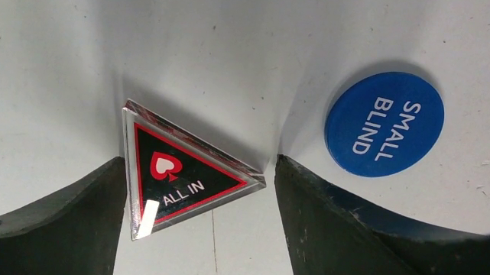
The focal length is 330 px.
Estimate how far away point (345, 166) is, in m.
0.146
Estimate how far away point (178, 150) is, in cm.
13.9
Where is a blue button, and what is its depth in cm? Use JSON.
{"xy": [384, 120], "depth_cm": 13.7}
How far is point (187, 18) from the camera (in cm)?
12.2
